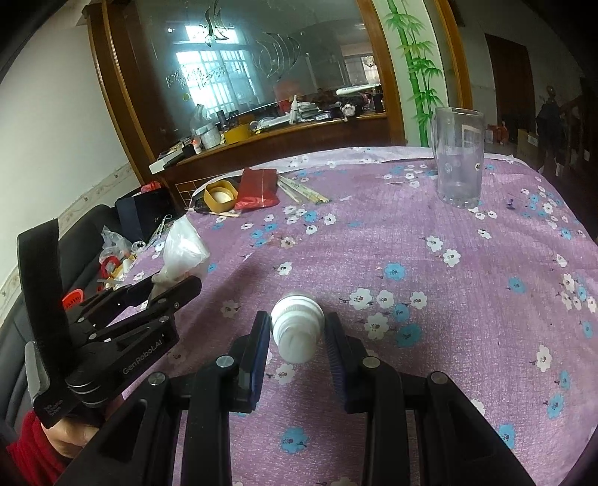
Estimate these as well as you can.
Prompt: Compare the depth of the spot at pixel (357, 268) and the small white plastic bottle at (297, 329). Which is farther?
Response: the spot at pixel (357, 268)

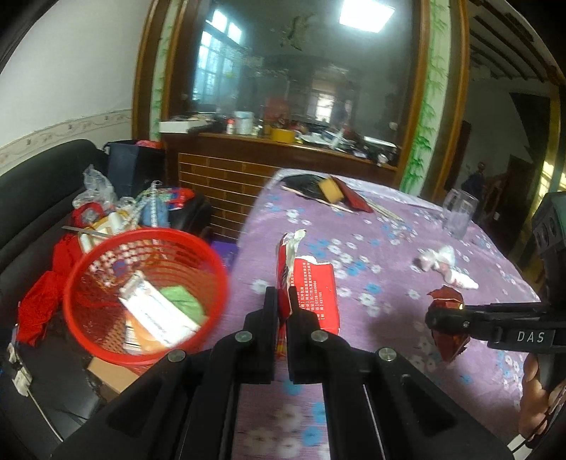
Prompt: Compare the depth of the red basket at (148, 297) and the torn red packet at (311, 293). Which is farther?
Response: the red basket

